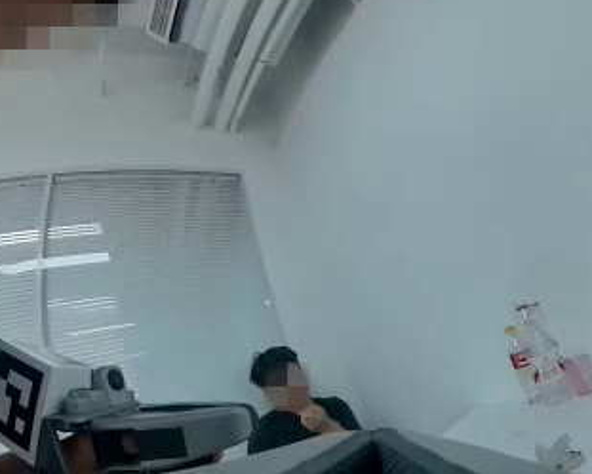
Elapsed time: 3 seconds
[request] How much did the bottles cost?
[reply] I can't tell their price from a photo.
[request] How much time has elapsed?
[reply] 3 seconds have elapsed.
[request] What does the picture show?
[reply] A tilted view of a pale room with window blinds, ceiling pipes, a person in a dark top, some bottles on a white surface and gray equipment in the foreground.
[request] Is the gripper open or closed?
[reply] It's unclear from this view.
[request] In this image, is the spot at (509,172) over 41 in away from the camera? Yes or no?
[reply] no
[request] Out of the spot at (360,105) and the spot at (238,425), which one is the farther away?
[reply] spot at (360,105)
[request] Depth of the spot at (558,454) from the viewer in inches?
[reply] 10
